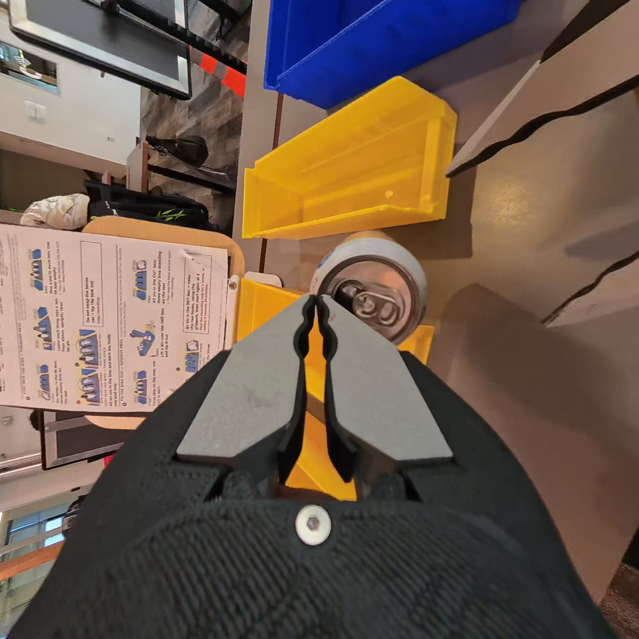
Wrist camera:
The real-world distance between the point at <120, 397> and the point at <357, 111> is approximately 525 mm.
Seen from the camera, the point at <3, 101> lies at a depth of 4484 mm.
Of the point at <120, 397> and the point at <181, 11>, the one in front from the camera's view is the point at <120, 397>.
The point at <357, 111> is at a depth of 282 mm.
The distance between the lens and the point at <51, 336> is 441 mm.
